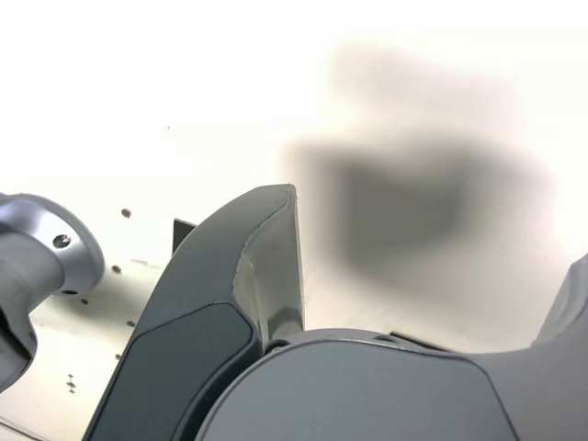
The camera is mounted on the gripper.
In this image, the depth of point (39, 409) is roughly 20.1 inches.
Point (22, 33) is at a depth of 8.9 inches.
The camera's distance to point (563, 141) comes out to 7.6 inches.
In terms of distance to the camera, between point (356, 63) and point (369, 311) the larger belongs to point (369, 311).
Point (477, 186) has a depth from the camera of 8.5 inches.
In this image, the depth of point (32, 339) is roughly 11.0 inches.
The distance separating point (477, 186) and point (32, 339) is roughly 13.5 inches.
distance from point (22, 33) to point (369, 311) is roughly 12.1 inches
